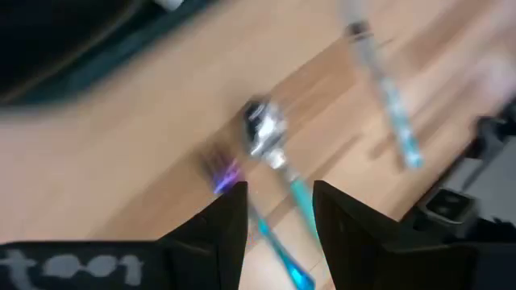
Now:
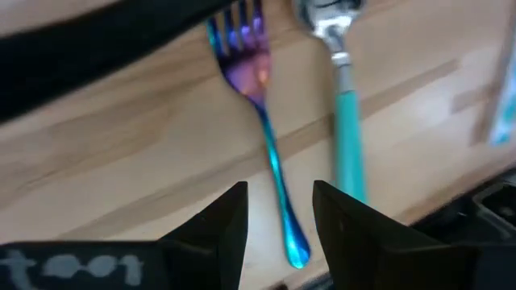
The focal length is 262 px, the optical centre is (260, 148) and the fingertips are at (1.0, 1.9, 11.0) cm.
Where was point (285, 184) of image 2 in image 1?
[279, 241]
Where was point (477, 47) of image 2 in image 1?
[367, 121]
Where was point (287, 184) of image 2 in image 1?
[281, 241]
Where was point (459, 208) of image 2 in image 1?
[413, 216]
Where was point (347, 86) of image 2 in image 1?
[292, 177]
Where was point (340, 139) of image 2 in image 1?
[301, 207]
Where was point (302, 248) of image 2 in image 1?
[308, 284]
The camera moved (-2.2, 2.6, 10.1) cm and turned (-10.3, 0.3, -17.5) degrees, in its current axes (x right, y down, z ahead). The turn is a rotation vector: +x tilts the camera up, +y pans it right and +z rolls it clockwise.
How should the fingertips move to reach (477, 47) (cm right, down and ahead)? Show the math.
In image 1: (367, 121)
Lens distortion: small
Corrected for the turn = (367, 121) rotated by (10.3, -0.3, 17.5) degrees = (378, 107)
Shift in x = 378 - 477 = -99 px
Pixels from centre = 378 - 260 = 118 px
Depth = (focal length * move right - pixels from centre * move ahead) / shift = (262 * (-2.2) - 118 * 10.1) / (-99) = (-576.4 - 1191.8) / (-99) = -1768.2 / (-99) = 17.9 cm
Right of the camera ~ 15.1 cm
Down from the camera ~ -7.0 cm
From the fingertips = (right, down, depth) - fingertips = (15.1, -7.0, 17.9) - (1.0, 1.9, 11.0) = (14.1, -8.9, 6.9) cm
Is that point where the fingertips would close? no
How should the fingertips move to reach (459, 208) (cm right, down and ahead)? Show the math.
In image 1: (413, 216)
Lens distortion: small
Corrected for the turn = (413, 216) rotated by (10.3, -0.3, 17.5) degrees = (385, 208)
Shift in x = 385 - 459 = -74 px
Pixels from centre = 385 - 260 = 125 px
Depth = (focal length * move right - pixels from centre * move ahead) / shift = (262 * (-2.2) - 125 * 10.1) / (-74) = (-576.4 - 1262.5) / (-74) = -1838.9 / (-74) = 24.9 cm
Right of the camera ~ 19.3 cm
Down from the camera ~ 5.8 cm
From the fingertips = (right, down, depth) - fingertips = (19.3, 5.8, 24.9) - (1.0, 1.9, 11.0) = (18.3, 3.9, 13.9) cm
Is that point where the fingertips would close? no
